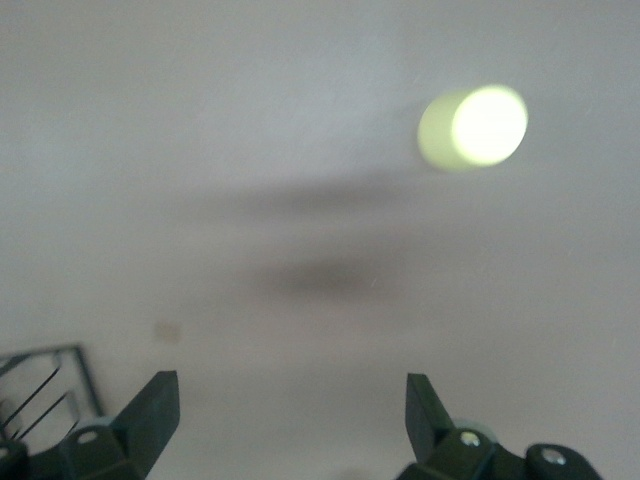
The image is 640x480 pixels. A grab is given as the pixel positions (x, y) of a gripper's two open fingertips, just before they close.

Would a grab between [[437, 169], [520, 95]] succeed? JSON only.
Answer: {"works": true}

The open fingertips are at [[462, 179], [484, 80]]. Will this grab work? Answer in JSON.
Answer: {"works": true}

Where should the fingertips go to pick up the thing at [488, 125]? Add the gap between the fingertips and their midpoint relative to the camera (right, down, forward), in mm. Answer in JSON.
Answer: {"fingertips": [[467, 80], [474, 179]], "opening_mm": 81, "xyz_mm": [125, -93, 325]}

